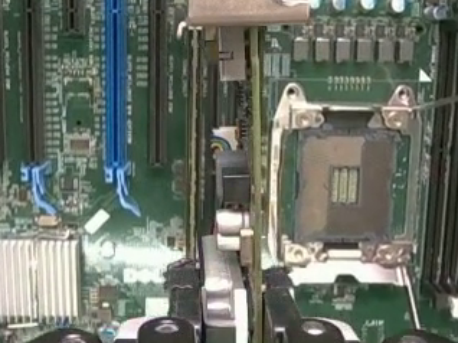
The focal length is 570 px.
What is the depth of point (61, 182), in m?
0.288
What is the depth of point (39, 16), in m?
0.274
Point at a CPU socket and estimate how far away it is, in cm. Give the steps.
Position in the image: (346, 182)
Edge pixels: (339, 278), (347, 103)
Apparent size = √((347 - 339)² + (278 - 103)²) = 175 px
True size ≈ 8.8 cm
Depth = focal length · true size / apparent size = 570 · 8.8 / 175 = 28.7 cm
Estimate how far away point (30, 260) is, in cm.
28.6
